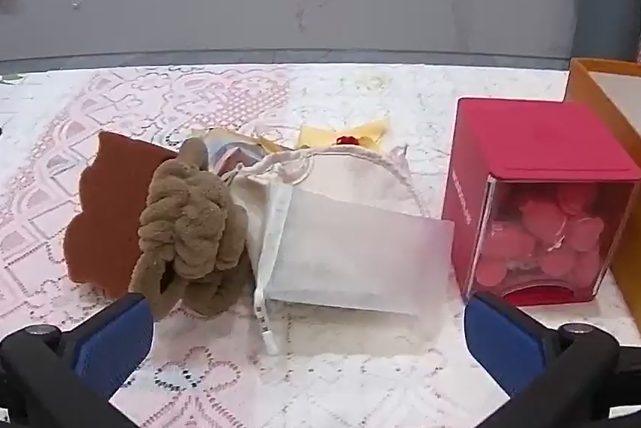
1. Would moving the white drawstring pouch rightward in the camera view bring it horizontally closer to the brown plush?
No
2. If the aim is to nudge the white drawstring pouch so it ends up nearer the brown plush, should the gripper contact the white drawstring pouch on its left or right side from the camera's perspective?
Right
